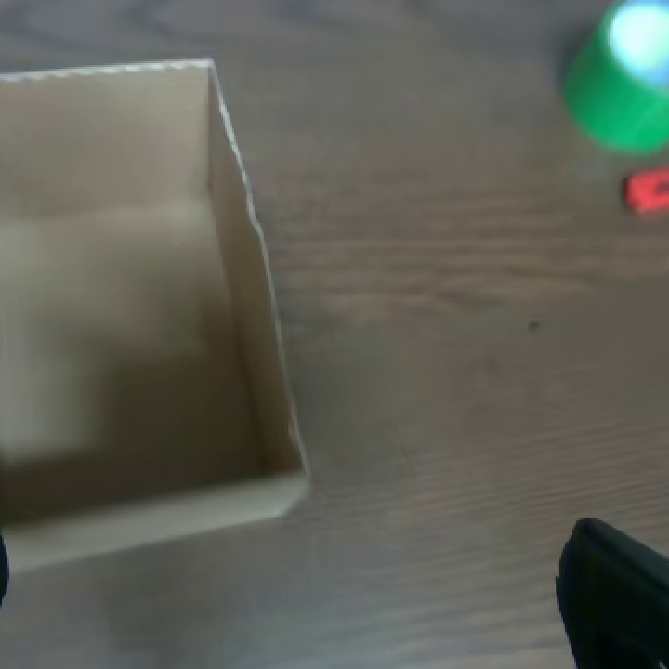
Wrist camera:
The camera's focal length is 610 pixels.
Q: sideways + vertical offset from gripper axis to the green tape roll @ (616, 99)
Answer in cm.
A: right: 21.4 cm / up: 3.9 cm
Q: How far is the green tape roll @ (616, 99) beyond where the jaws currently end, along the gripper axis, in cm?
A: 33.9 cm
